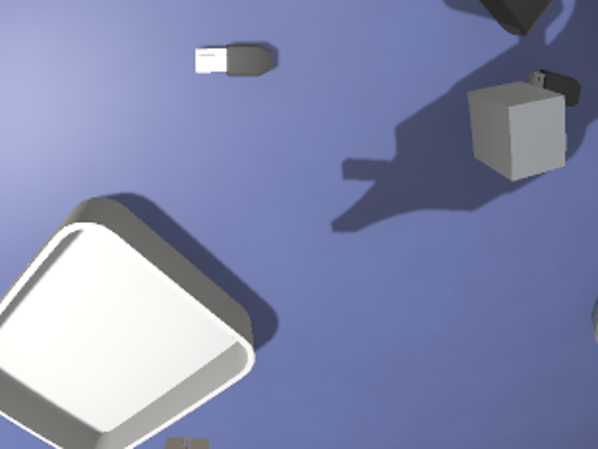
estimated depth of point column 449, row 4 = 214 mm
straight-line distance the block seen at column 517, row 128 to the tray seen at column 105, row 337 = 278 mm
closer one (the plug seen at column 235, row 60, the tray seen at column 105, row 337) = the plug
